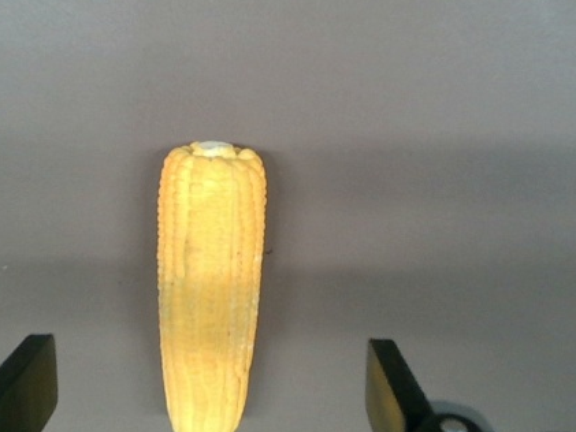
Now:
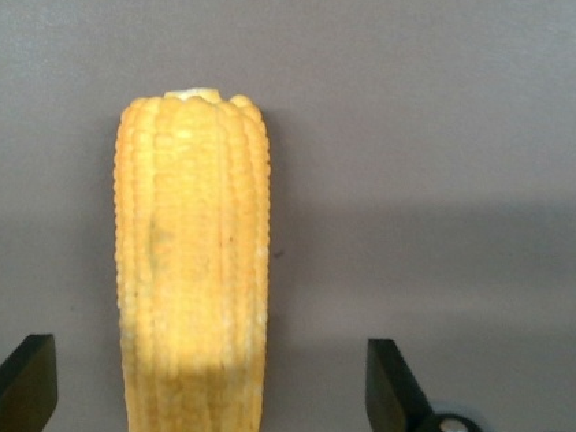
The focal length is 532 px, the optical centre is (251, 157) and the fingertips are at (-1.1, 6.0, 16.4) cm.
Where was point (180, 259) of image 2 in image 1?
[204, 266]
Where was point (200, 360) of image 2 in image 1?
[214, 328]
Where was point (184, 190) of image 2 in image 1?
[208, 221]
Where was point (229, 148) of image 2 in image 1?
[239, 194]
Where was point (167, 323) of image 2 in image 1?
[193, 305]
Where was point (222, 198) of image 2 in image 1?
[233, 227]
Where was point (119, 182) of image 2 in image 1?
[163, 209]
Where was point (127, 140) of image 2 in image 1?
[170, 183]
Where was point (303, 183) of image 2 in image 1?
[289, 204]
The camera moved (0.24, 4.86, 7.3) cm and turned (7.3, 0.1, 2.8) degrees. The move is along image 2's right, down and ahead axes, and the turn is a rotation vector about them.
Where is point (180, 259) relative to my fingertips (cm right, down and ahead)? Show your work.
Same point in image 1: (204, 266)
Lens distortion: small
Without the rotation = (204, 266) rotated by (-7.3, -0.1, -2.8) degrees = (209, 341)
Disparity in y = 341 - 259 = 82 px
Pixels from centre = 341 - 157 = 184 px
Depth = (focal length * move down - pixels from centre * move ahead) / disparity = (532 * 4.86 - 184 * 7.3) / 82 = (2585.52 - 1343.2) / 82 = 1242.32 / 82 = 15.2 cm
Right of the camera = (x - centre x) * depth / focal length = (180 - 251) * 15.2 / 532 = -2.0 cm
Down from the camera = (y - centre y) * depth / focal length = (259 - 157) * 15.2 / 532 = 2.9 cm
From the fingertips = (right, down, depth) - fingertips = (-2.0, 2.9, 15.2) - (-1.1, 6.0, 16.4) = (-0.9, -3.1, -1.2) cm
Between the fingers? no
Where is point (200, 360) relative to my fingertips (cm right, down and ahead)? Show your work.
Same point in image 1: (214, 328)
Lens distortion: small
Without the rotation = (214, 328) rotated by (-7.3, -0.1, -2.8) degrees = (222, 408)
Disparity in y = 408 - 360 = 48 px
Pixels from centre = 408 - 157 = 251 px
Depth = (focal length * move down - pixels from centre * move ahead) / disparity = (532 * 4.86 - 251 * 7.3) / 48 = (2585.52 - 1832.3) / 48 = 753.22 / 48 = 15.7 cm
Right of the camera = (x - centre x) * depth / focal length = (200 - 251) * 15.7 / 532 = -1.5 cm
Down from the camera = (y - centre y) * depth / focal length = (360 - 157) * 15.7 / 532 = 6.0 cm
From the fingertips = (right, down, depth) - fingertips = (-1.5, 6.0, 15.7) - (-1.1, 6.0, 16.4) = (-0.4, 0.0, -0.7) cm
Between the fingers? yes
